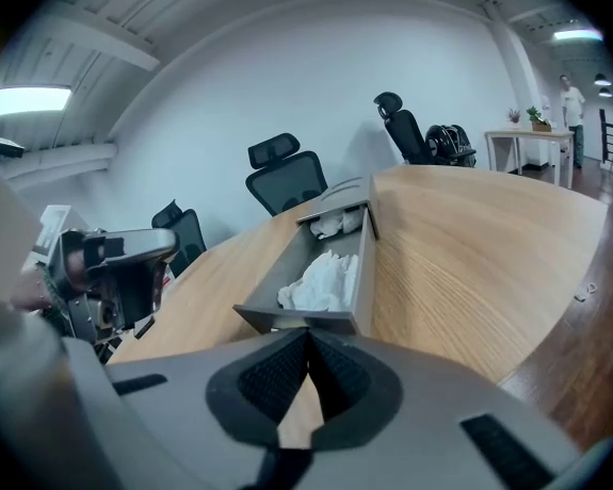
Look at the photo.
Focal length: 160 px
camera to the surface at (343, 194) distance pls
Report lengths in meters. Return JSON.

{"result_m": 0.281}

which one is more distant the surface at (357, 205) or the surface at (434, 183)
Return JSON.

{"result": "surface at (434, 183)"}

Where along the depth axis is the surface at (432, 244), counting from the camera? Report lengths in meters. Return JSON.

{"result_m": 0.171}

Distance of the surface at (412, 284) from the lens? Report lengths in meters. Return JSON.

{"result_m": 0.140}

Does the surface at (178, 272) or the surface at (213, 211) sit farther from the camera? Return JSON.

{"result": "surface at (213, 211)"}

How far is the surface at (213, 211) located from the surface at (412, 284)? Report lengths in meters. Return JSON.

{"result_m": 1.804}

